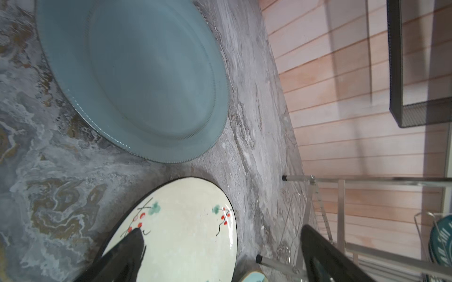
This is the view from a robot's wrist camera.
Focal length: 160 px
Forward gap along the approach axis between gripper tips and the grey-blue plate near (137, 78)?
128 mm

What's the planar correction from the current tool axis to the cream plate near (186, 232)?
left by 46 mm / down by 99 mm

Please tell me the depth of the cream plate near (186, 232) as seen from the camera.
204 mm

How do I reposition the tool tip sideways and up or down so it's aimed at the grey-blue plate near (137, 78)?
left by 95 mm / up by 70 mm

